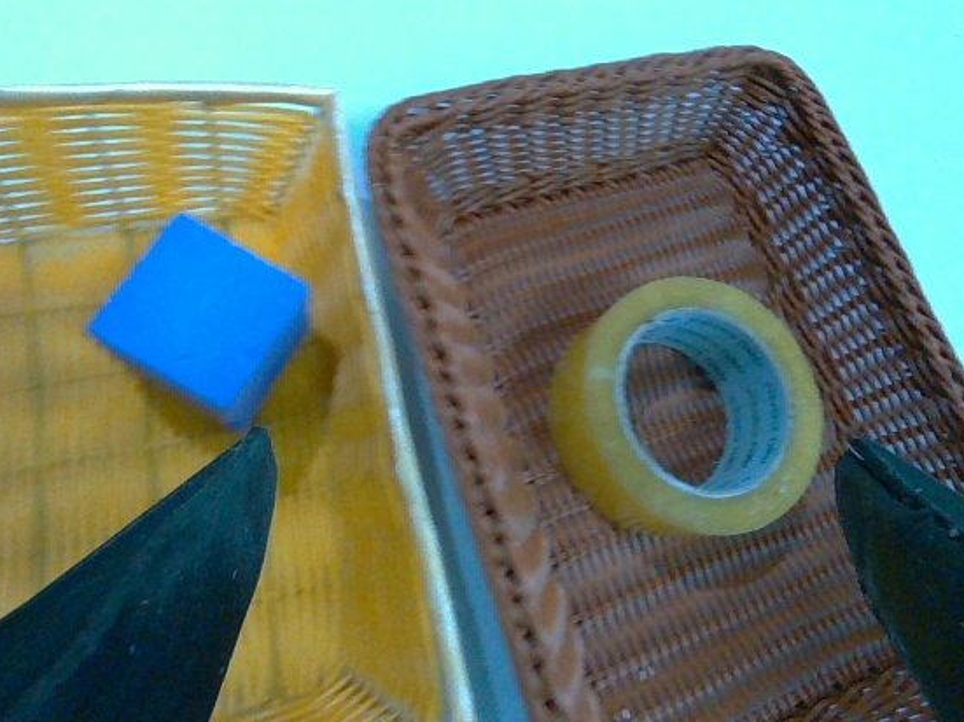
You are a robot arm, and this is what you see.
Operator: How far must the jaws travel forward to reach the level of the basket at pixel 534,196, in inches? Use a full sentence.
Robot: In the pointing direction, the distance still to close between the jaws and the basket at pixel 534,196 is 10.7 inches.
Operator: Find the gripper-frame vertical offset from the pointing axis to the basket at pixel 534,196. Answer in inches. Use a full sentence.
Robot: The up/down offset of the basket at pixel 534,196 from the tool axis, in the gripper's own frame, is 2.5 inches down.
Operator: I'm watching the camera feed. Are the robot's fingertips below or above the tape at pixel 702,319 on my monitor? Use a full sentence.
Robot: The robot's fingertips appear below the tape at pixel 702,319 in the picture.
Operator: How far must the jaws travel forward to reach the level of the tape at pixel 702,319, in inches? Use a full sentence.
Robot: In the pointing direction, the distance still to close between the jaws and the tape at pixel 702,319 is 7.5 inches.
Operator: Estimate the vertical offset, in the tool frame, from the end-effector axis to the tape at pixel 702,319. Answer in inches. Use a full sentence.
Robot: The up/down offset of the tape at pixel 702,319 from the tool axis, in the end effector's frame, is 3.5 inches down.
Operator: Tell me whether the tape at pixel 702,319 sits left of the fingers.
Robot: nope
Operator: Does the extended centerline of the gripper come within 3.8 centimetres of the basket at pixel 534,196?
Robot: nope
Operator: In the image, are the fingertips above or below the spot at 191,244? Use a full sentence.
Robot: In the image, the fingertips are below the spot at 191,244.
